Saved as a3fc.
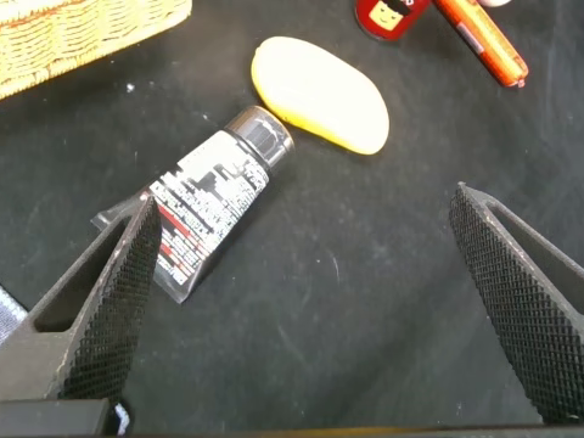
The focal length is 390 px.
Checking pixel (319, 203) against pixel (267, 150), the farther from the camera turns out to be pixel (319, 203).
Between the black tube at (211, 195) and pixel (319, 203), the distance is 94 mm.
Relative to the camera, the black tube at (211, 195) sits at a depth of 248 mm.
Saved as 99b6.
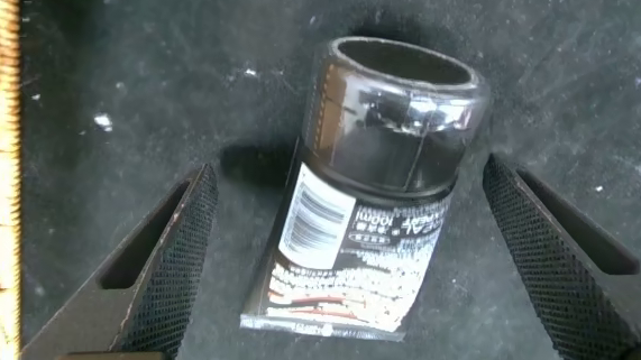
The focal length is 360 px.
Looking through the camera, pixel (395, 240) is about 106 mm away.
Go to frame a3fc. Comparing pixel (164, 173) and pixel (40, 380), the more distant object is pixel (164, 173).
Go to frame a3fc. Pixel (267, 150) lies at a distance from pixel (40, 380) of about 209 mm.
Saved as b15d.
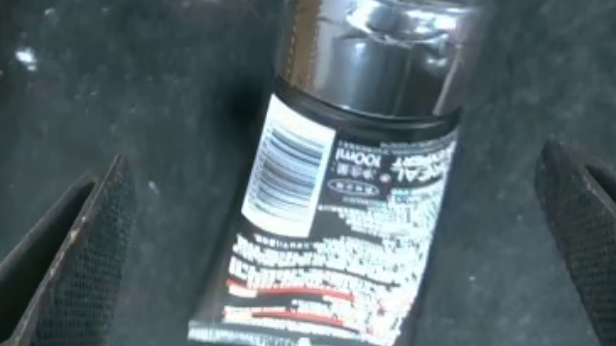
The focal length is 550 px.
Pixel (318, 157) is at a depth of 128 mm.
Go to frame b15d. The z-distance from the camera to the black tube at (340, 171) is 129 mm.
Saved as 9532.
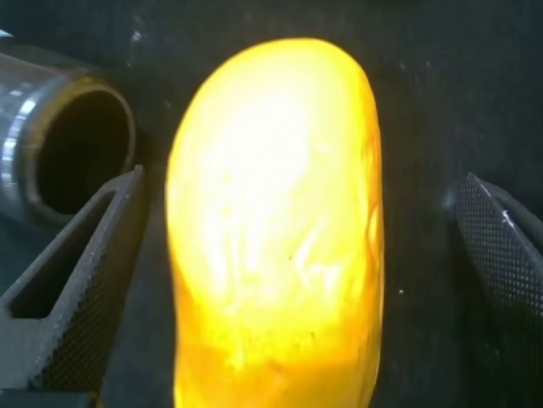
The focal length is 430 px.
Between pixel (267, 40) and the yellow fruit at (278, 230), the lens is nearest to the yellow fruit at (278, 230).
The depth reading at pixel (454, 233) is 139 mm.
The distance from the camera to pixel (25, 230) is 147 mm.
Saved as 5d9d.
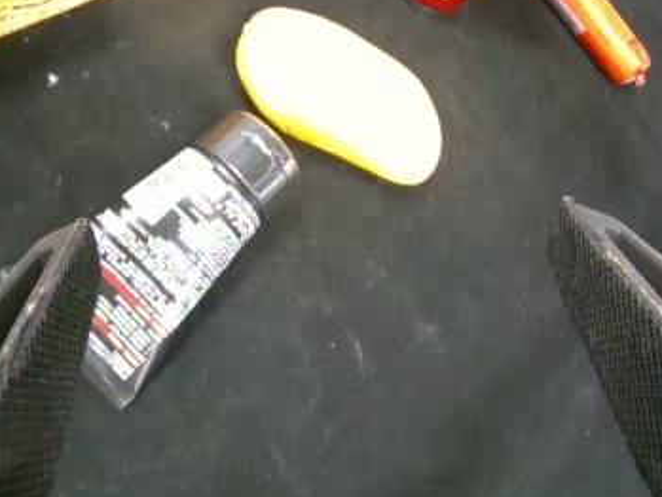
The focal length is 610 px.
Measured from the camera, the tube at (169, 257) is 253 mm away.
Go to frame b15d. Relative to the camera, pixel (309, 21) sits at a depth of 117 mm.
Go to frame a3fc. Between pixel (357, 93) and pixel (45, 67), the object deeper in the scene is pixel (357, 93).
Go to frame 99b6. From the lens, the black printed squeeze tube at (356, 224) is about 103 mm away.
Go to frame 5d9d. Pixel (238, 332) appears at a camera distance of 282 mm.
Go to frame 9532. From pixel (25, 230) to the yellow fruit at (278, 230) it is 101 mm.
